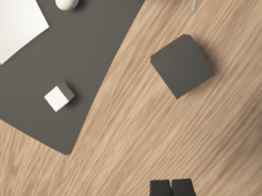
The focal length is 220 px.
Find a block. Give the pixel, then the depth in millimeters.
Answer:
(182, 65), 183 millimeters

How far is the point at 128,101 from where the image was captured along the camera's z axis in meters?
0.243

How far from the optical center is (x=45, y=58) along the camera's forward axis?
0.768 feet

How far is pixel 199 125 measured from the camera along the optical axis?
9.61 inches

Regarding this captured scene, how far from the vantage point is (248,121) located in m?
0.237

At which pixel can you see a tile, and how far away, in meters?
(12,17), 0.218 meters

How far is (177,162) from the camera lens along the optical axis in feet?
0.862
